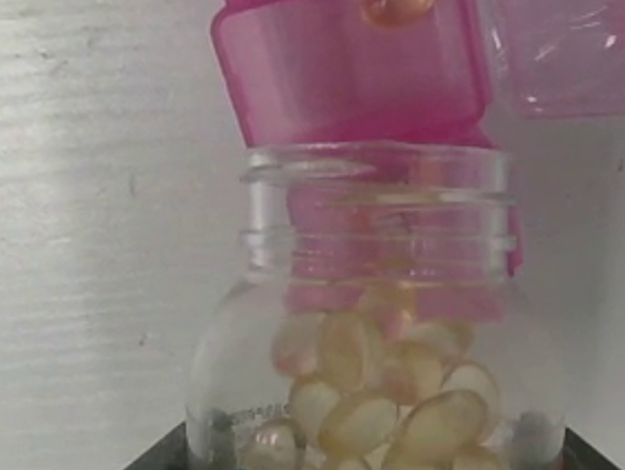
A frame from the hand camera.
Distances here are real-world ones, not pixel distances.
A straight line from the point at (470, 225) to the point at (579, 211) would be 6.8 cm long.
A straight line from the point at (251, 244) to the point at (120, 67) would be 6.0 cm long.
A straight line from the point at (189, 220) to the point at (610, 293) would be 8.5 cm long.
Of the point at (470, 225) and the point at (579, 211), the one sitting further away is the point at (579, 211).
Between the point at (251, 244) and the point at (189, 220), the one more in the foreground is the point at (251, 244).
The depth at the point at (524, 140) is 16.0 cm.
